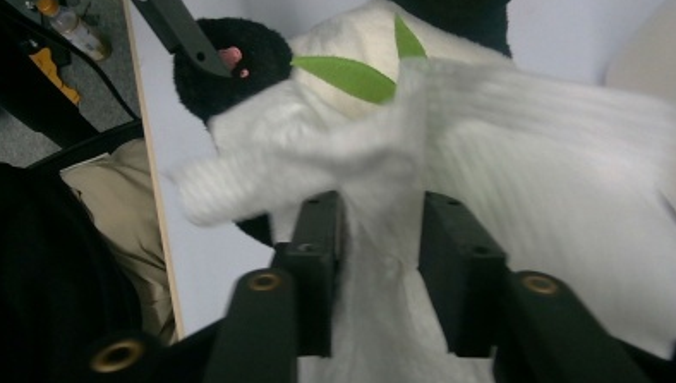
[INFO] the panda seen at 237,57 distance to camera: 14.7 cm.
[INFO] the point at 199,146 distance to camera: 26.2 cm.
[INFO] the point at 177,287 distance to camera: 23.8 cm.
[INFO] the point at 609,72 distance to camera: 23.1 cm.
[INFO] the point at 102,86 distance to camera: 109.1 cm.
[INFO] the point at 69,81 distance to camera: 110.8 cm.
